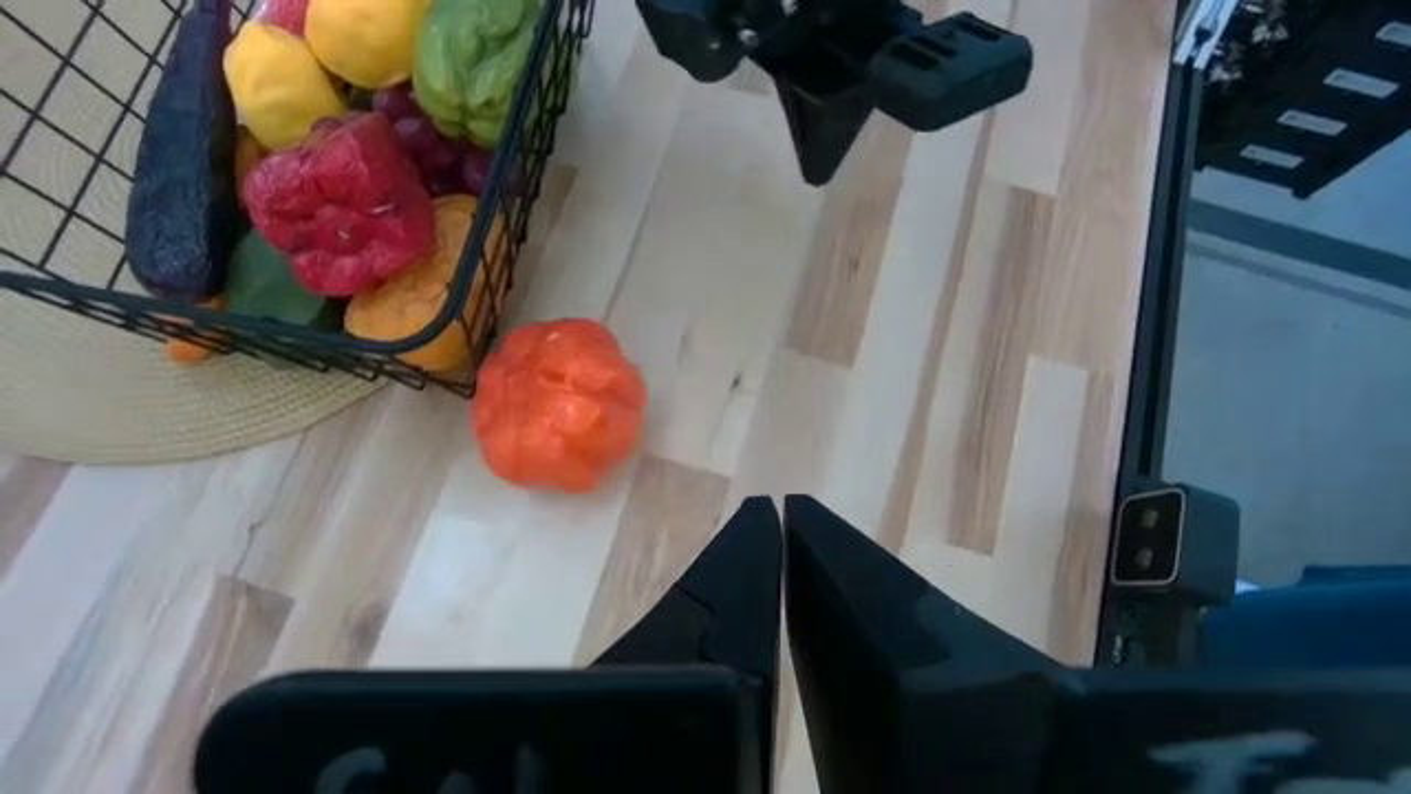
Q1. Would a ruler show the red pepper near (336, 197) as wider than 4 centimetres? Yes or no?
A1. yes

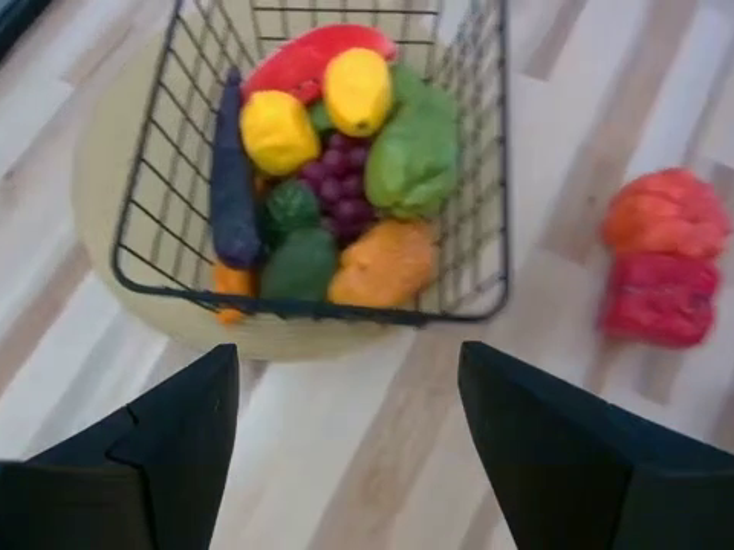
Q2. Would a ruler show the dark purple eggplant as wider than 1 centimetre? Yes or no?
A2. yes

